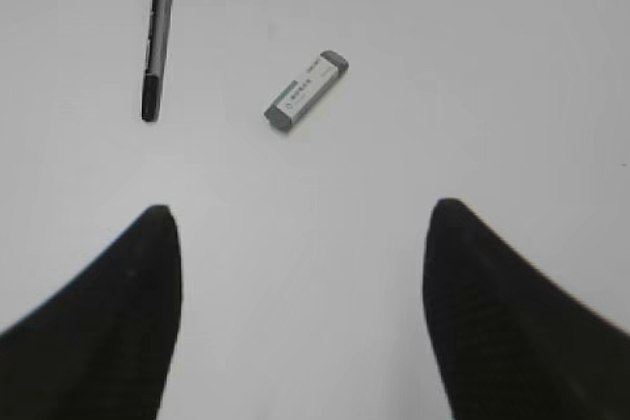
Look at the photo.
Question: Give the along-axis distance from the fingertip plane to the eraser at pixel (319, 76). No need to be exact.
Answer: 26 centimeters.

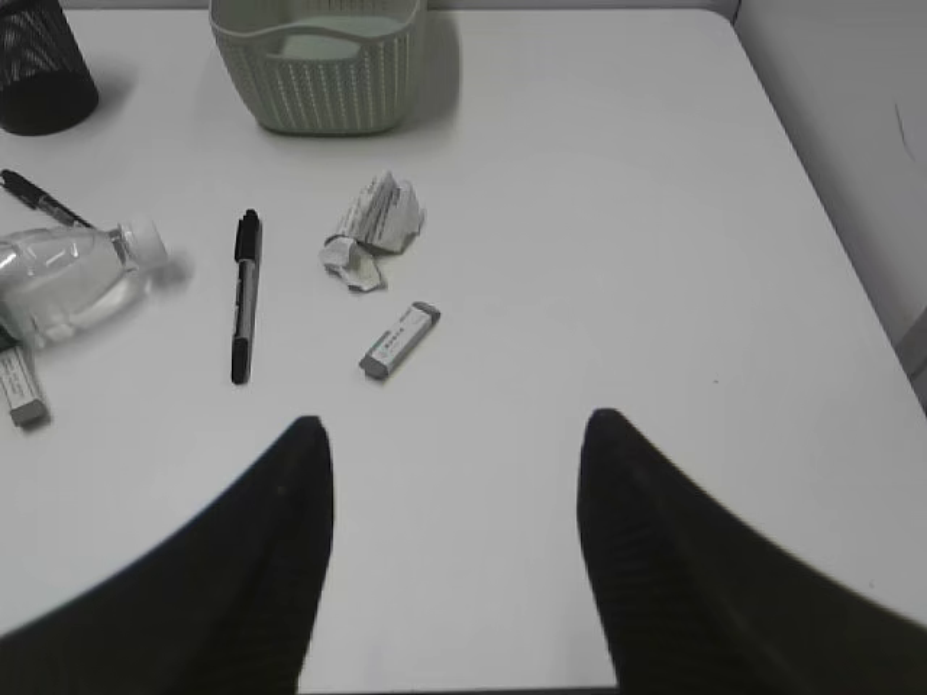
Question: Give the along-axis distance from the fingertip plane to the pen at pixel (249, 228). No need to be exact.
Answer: 36 centimeters.

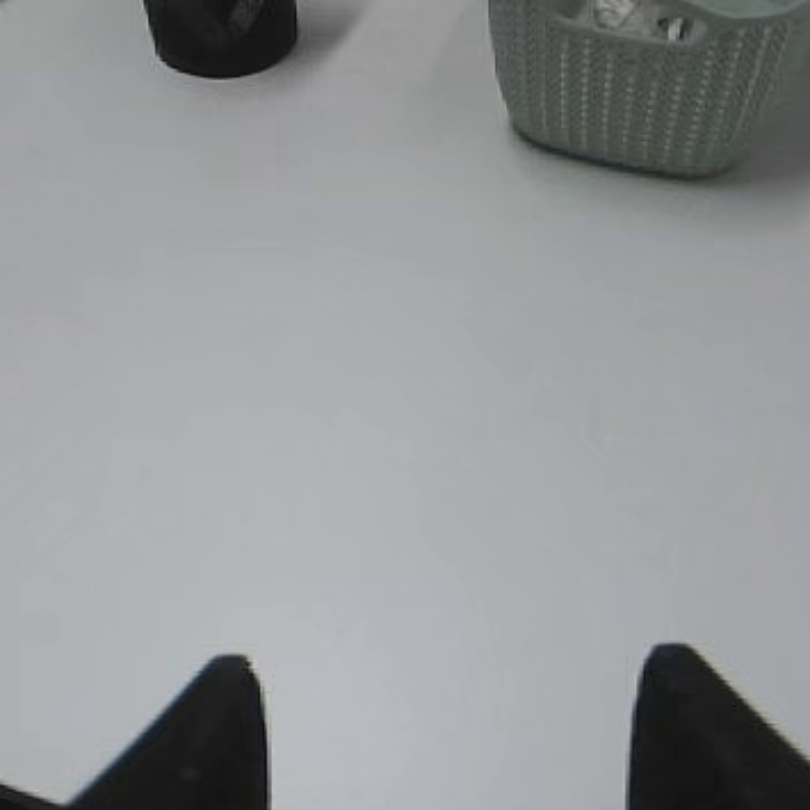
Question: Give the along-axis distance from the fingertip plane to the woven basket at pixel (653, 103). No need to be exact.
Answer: 42 centimeters.

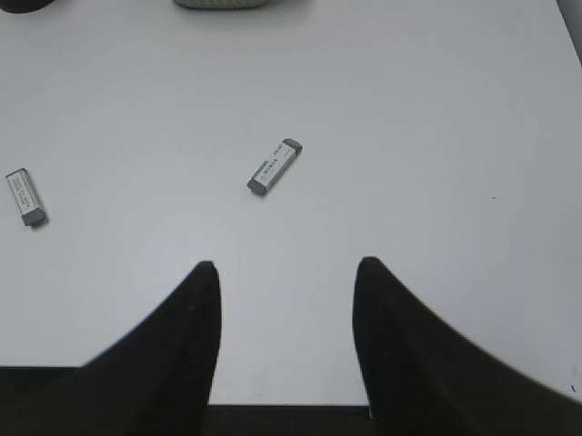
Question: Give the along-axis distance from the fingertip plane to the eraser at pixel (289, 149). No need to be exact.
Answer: 27 centimeters.

